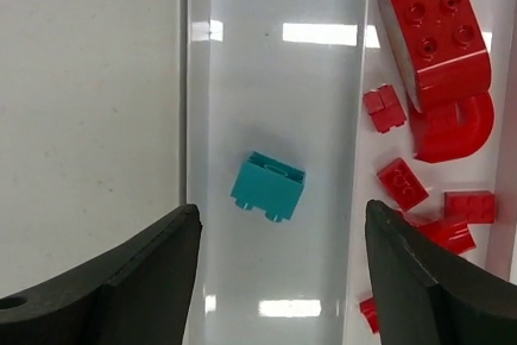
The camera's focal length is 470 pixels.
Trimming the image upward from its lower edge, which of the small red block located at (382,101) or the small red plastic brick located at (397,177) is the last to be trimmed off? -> the small red block
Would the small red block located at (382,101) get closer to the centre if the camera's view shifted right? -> yes
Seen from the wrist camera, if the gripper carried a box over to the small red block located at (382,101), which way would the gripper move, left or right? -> right
